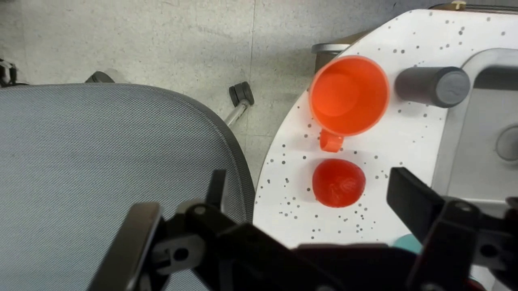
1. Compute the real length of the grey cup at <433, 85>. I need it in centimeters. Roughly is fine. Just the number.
6
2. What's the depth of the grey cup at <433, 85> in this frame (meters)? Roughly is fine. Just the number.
0.20
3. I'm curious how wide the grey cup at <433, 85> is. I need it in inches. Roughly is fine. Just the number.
1
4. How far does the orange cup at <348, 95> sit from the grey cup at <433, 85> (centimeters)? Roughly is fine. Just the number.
7
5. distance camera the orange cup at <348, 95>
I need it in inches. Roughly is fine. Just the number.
10
